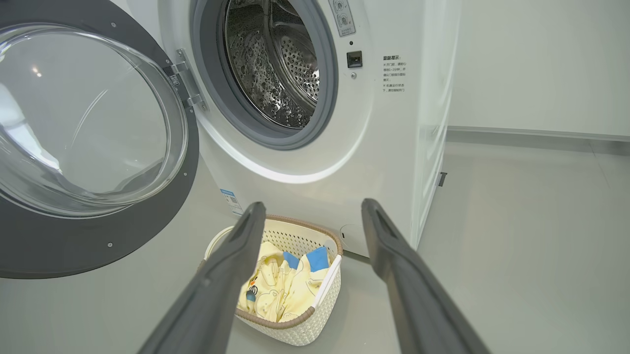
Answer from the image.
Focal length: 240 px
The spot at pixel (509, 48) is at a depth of 70.2 cm.
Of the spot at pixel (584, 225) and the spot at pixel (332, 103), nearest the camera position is the spot at pixel (332, 103).
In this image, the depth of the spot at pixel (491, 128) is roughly 85.2 cm.
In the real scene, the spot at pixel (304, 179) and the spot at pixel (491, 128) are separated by 74.3 cm, point to point.
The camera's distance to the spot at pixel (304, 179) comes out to 52.9 cm.
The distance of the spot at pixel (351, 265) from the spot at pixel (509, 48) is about 77.7 cm.
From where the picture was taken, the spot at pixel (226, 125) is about 57.5 cm away.
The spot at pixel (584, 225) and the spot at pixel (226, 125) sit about 89.0 cm from each other.
